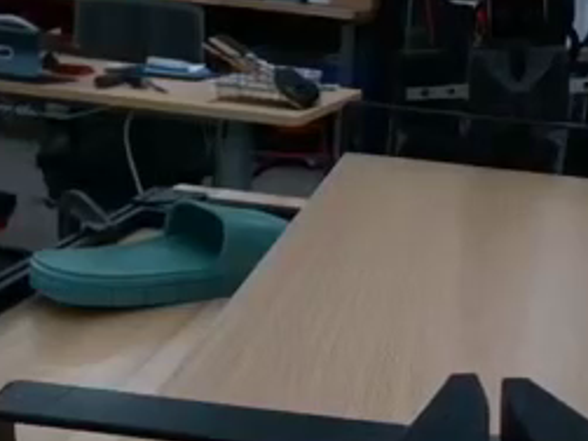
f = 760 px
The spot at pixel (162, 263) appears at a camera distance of 25 inches.
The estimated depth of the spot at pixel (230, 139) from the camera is 105 inches.
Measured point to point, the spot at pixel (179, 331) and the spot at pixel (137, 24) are 109 inches apart.
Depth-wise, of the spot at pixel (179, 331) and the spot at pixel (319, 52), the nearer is the spot at pixel (179, 331).
